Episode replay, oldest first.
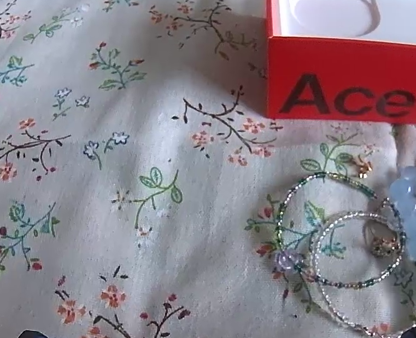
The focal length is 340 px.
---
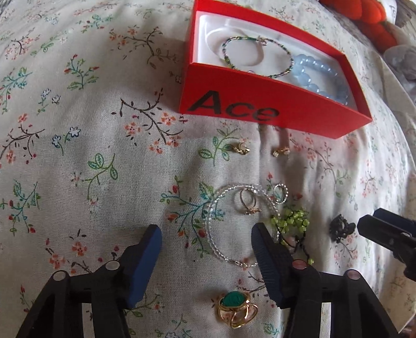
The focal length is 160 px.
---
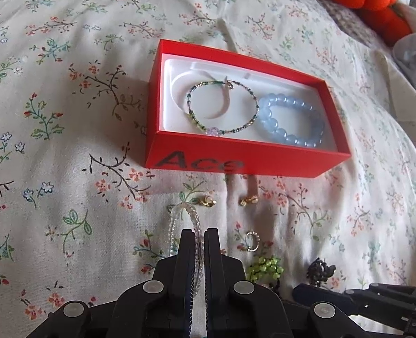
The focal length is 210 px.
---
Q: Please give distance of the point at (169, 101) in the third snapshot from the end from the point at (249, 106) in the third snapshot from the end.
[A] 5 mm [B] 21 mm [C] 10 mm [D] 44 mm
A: [D]
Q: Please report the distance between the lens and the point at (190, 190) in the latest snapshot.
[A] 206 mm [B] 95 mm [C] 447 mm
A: [A]
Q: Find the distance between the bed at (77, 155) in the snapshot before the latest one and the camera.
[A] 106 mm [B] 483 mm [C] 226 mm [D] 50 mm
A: [A]
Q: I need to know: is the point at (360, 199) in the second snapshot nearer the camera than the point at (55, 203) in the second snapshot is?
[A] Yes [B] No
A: [B]
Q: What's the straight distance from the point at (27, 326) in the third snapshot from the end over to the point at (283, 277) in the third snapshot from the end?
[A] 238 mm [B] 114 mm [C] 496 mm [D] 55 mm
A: [B]
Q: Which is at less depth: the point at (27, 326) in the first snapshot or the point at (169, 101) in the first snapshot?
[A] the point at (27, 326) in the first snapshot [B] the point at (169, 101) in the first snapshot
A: [A]
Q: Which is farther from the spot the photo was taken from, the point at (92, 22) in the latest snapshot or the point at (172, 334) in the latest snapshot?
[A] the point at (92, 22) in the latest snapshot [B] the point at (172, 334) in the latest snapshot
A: [A]
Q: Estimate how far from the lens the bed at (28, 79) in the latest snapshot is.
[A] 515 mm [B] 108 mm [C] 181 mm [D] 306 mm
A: [C]
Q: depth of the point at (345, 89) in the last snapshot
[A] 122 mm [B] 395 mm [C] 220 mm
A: [B]
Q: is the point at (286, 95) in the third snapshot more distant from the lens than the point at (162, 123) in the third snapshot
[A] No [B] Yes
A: [B]
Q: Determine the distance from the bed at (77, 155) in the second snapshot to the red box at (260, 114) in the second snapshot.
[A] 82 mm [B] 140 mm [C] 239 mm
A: [B]
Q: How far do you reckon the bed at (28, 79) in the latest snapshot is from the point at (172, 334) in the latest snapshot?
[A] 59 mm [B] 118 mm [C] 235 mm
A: [C]
